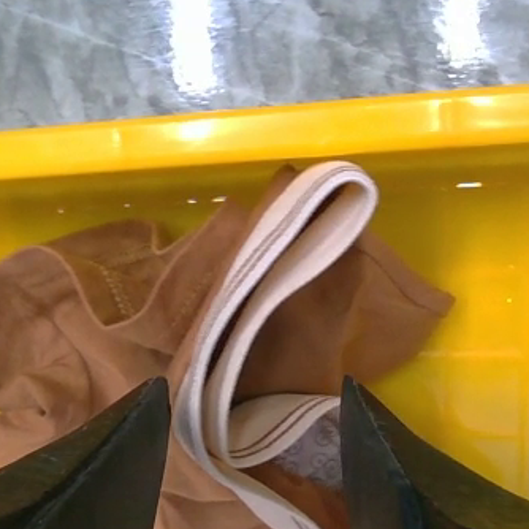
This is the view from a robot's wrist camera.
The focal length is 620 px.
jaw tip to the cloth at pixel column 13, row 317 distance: 9.2 centimeters
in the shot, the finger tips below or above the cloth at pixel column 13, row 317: below
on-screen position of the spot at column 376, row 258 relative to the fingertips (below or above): above
